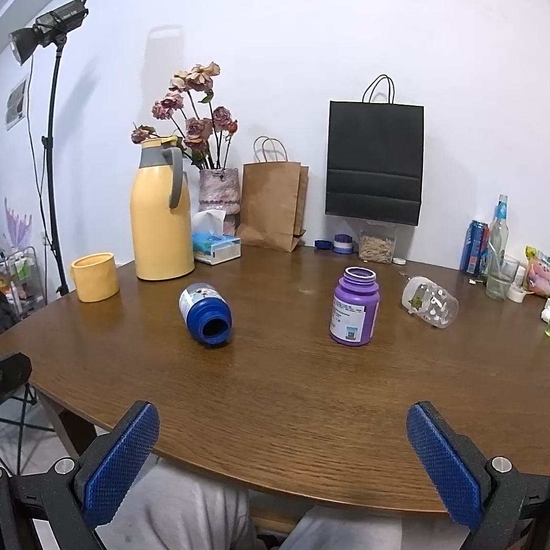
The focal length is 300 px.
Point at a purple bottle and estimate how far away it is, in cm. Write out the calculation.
Pixel: (356, 295)
Opposite edges: (333, 303), (377, 309)
Size in the image = sqrt((377 - 333)^2 + (309 - 303)^2) = 44 px
True size ≈ 6.0 cm
Distance = focal length * true size / size in the image = 300 * 6.0 / 44 = 40.9 cm
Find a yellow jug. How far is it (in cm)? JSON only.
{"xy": [160, 203], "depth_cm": 53.0}
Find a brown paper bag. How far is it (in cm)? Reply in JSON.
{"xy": [273, 186], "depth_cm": 81.1}
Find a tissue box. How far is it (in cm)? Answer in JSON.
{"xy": [211, 249], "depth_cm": 68.3}
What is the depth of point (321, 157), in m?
0.80
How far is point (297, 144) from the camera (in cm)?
79.5
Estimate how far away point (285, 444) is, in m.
0.25
